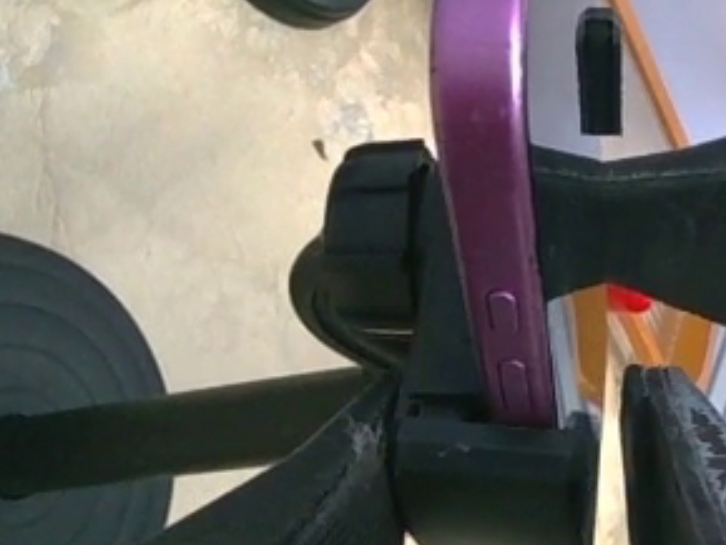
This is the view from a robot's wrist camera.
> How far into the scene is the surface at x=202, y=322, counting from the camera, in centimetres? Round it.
Approximately 36 centimetres
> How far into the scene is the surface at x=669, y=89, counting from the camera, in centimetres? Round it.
Approximately 71 centimetres
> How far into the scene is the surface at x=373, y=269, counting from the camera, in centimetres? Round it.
Approximately 14 centimetres
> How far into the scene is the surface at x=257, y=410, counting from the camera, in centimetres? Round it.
Approximately 21 centimetres
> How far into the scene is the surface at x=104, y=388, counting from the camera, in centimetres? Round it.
Approximately 31 centimetres
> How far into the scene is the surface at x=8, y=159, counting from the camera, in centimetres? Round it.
Approximately 31 centimetres
